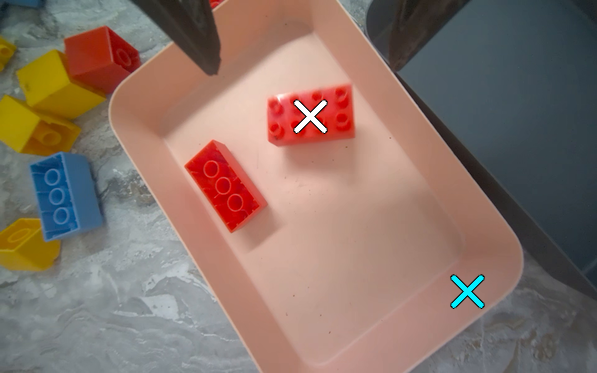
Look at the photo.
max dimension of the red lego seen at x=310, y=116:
65 millimetres
